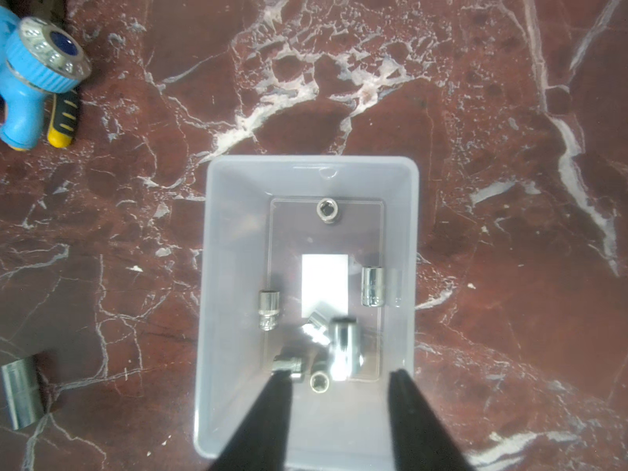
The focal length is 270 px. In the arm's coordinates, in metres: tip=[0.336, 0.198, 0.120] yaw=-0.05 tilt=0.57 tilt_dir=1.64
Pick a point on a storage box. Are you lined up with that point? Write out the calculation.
Storage box: pixel (221, 285)
Spot straight below the gripper: (349, 323)
Offset right in the image ≈ -0.070 m
Offset up in the image ≈ 0.027 m
Image right, in the arm's axes = (cos(yaw), sin(yaw)) = (cos(-0.05), sin(-0.05)) = (0.999, -0.050)
Image up, in the arm's axes = (-sin(yaw), cos(yaw)) = (0.050, 0.999)
Move = offset right × image right + offset up × image up = -0.070 × (0.999, -0.050) + 0.027 × (0.050, 0.999) = (-0.069, 0.030) m
Goal = tip + move = (0.336, 0.198) + (-0.069, 0.030) = (0.267, 0.228) m
Length of the move = √((-0.069)² + 0.030²) = 0.075 m
Lined up (within 0.02 m)? 0.075 ≥ 0.02, so no
